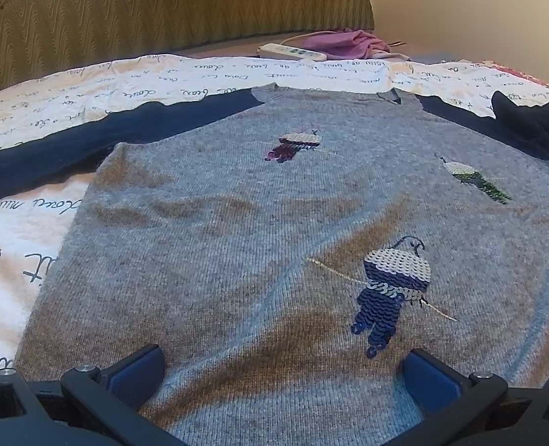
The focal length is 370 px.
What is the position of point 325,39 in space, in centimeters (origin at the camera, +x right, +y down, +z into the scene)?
(13.2, -50.5, 90.2)

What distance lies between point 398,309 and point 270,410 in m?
0.072

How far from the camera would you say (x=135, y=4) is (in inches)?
32.85

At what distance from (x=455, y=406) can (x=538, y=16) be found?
198.7 cm

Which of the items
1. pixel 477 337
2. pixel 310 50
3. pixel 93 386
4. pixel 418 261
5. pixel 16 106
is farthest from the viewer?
pixel 310 50

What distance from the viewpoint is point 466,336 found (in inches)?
5.35

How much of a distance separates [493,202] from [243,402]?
0.221m

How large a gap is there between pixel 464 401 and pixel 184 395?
0.301ft

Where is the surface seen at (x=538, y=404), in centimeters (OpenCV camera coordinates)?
(6.6, 4.3, 6.4)

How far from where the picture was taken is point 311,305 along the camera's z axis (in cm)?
14.9

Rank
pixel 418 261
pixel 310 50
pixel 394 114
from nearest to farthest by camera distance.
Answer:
pixel 418 261
pixel 394 114
pixel 310 50

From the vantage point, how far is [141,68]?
0.549m

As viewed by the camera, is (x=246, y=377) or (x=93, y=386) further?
(x=246, y=377)

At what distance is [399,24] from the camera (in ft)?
5.757

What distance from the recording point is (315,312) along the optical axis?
146mm

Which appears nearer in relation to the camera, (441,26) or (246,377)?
(246,377)

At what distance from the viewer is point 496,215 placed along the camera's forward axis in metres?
0.218

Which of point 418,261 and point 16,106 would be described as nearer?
point 418,261

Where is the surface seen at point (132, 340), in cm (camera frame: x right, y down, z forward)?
(-5.8, 4.6, 13.5)

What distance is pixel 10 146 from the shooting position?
12.86 inches

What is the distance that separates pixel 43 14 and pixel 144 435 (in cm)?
97.9

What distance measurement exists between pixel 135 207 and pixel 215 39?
1.102 metres

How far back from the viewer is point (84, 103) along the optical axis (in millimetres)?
416
